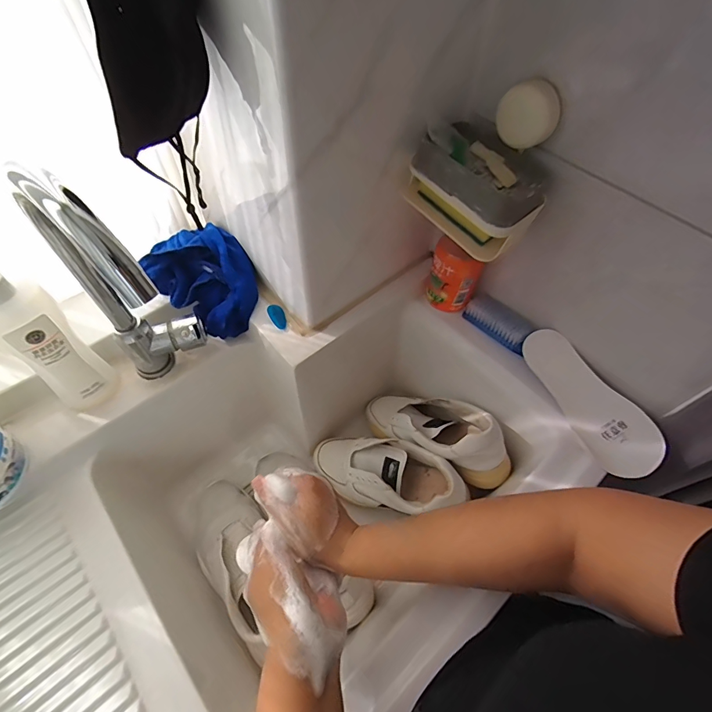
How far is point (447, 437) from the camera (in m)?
0.535
